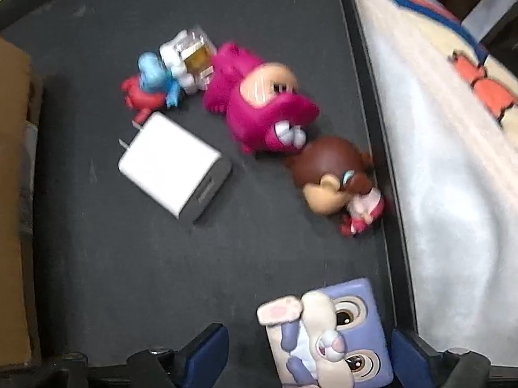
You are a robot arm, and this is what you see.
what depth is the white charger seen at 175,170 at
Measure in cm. 18.2 centimetres
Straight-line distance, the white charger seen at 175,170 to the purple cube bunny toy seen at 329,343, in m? 0.112 metres
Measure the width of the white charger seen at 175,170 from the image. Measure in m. 0.036 metres
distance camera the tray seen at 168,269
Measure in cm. 19.9 centimetres
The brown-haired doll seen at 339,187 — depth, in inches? 6.3 inches
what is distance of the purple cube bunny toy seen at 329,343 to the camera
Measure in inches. 5.0 inches
